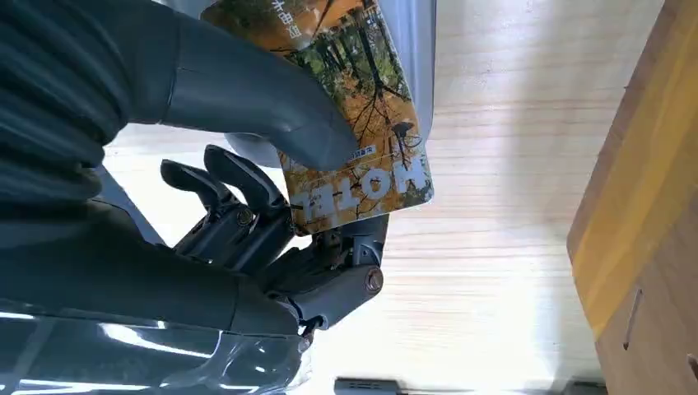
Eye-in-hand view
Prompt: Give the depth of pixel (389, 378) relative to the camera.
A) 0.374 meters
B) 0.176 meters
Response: A)

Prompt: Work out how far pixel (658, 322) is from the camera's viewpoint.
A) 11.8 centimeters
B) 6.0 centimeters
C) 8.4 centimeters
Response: A)

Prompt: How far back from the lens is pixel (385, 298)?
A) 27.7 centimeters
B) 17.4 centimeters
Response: A)

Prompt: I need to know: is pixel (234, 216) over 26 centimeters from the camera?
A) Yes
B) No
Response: B)

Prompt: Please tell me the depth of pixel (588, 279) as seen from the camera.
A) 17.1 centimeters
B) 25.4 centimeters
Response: A)

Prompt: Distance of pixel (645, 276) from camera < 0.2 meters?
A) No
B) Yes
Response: B)

